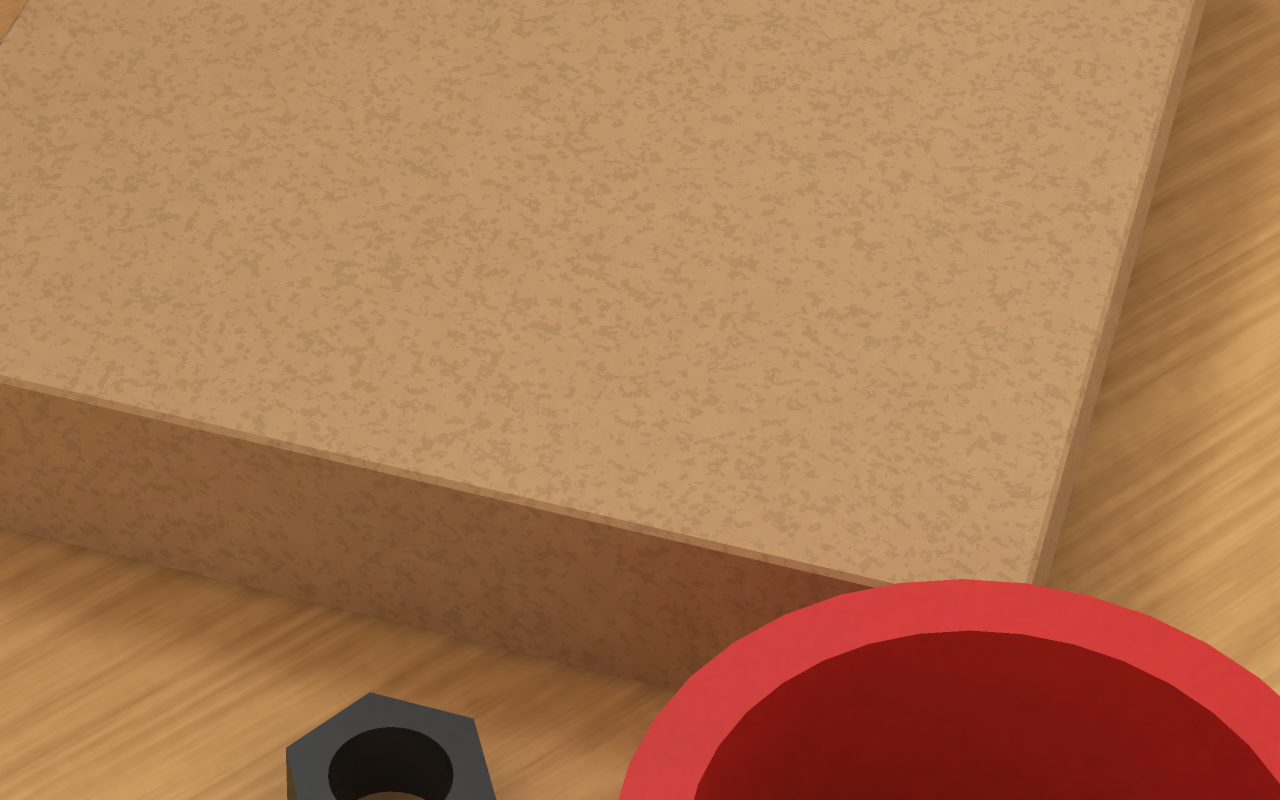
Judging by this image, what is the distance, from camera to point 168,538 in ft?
1.768

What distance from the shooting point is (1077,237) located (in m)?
0.557

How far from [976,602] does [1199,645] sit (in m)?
0.029

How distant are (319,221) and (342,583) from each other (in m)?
0.055

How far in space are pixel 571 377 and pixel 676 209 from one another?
3.9 cm

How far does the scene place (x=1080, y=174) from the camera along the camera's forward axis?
56.7 centimetres

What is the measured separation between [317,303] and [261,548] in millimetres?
36

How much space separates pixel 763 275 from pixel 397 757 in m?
0.091

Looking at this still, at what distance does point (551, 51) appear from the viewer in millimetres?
582

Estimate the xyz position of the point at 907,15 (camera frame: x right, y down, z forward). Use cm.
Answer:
(4.2, -6.0, 59.2)

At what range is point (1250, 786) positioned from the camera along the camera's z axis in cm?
46.9

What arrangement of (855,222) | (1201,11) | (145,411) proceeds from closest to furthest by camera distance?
(145,411)
(855,222)
(1201,11)

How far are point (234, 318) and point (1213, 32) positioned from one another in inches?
7.70

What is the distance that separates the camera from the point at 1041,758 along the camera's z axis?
0.493m

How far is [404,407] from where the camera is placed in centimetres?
52.5

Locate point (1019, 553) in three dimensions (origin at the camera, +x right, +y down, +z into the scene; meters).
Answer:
(0.051, 0.021, 0.511)

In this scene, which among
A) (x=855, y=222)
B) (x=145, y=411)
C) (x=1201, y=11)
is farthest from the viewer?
(x=1201, y=11)

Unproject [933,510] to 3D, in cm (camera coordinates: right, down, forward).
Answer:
(4.0, 1.5, 51.6)

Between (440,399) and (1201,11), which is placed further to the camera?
(1201,11)

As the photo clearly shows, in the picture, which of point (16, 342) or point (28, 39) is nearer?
point (16, 342)

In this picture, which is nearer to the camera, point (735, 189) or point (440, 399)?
point (440, 399)

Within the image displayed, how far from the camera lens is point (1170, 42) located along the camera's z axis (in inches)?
23.25

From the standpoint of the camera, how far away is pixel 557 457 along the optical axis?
20.45 inches
